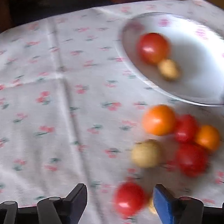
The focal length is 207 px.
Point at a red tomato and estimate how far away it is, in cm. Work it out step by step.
Location: (129, 198)
Endpoints: (116, 210), (142, 188)
Apparent size = √((142 − 116)² + (210 − 188)²) = 34 px
Physical size ≈ 3.0 cm
Distance = focal length × physical size ÷ apparent size = 207 × 3.0 ÷ 34 = 18.3 cm
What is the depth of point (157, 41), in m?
0.23
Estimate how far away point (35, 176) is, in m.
0.18
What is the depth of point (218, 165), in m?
0.21
